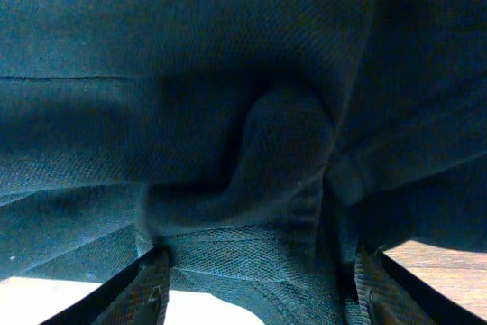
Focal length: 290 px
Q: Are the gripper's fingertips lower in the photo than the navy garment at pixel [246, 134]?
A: Yes.
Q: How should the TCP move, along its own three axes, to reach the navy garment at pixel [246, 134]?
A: You'd move 0.3 centimeters left, 4.6 centimeters up and 0.0 centimeters forward.
